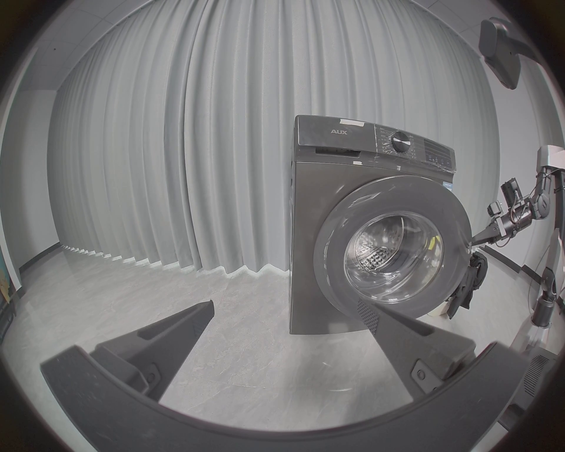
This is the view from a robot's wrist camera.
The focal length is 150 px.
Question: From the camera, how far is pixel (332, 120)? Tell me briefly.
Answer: The camera is separated from pixel (332, 120) by 32.9 centimetres.

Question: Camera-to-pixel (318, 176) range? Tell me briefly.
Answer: Pixel (318, 176) lies at roughly 37.7 centimetres from the camera.

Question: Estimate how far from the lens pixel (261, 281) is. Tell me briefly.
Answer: The distance between the lens and pixel (261, 281) is 98.8 centimetres.

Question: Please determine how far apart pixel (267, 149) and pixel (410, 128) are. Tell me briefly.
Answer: A string stretched from pixel (267, 149) to pixel (410, 128) would measure 104.3 centimetres.

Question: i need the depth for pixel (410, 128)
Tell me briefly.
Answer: Pixel (410, 128) appears at a camera distance of 78.2 centimetres.

